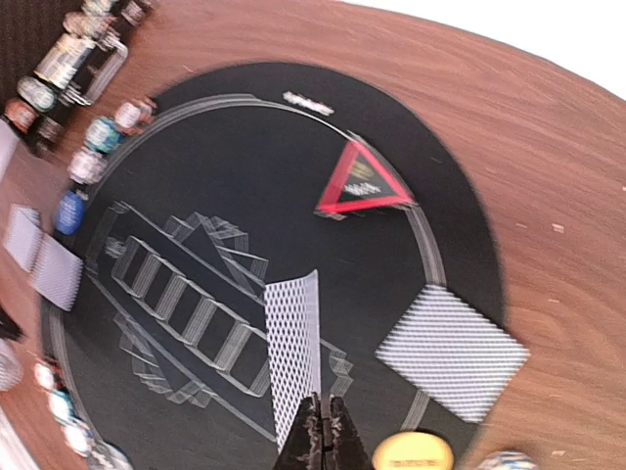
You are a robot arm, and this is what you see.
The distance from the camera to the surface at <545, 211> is 20.9 cm.
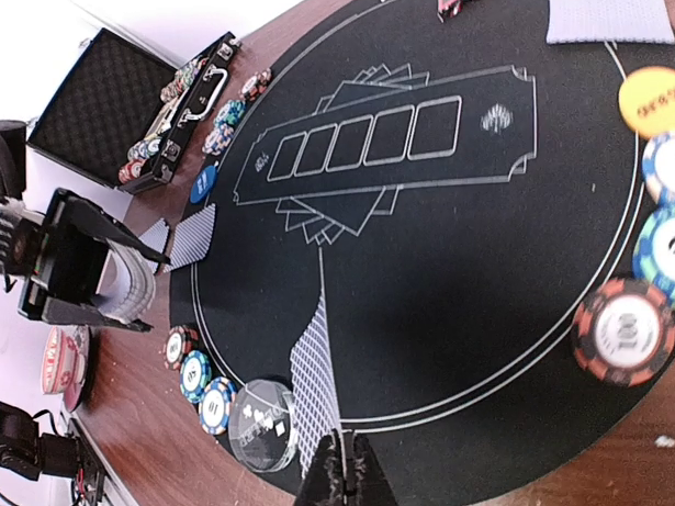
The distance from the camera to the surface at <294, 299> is 24.5 cm.
